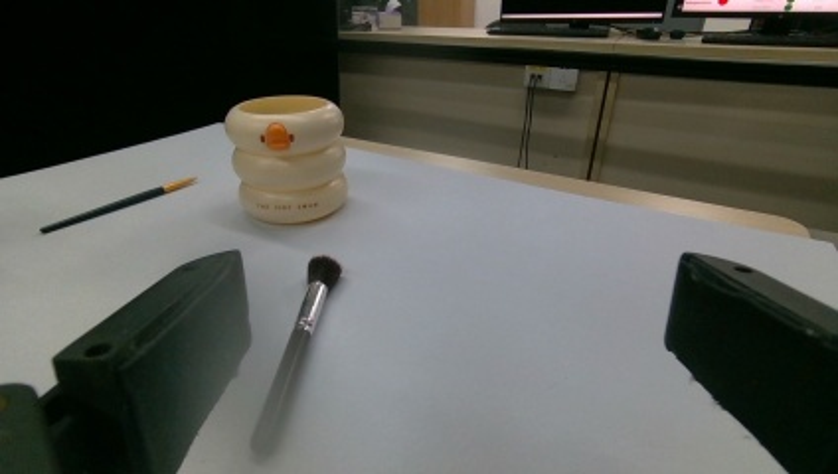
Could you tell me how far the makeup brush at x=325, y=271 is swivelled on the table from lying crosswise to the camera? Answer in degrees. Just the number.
89
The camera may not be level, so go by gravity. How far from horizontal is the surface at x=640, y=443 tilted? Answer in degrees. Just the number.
0
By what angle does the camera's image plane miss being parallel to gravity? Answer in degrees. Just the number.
28
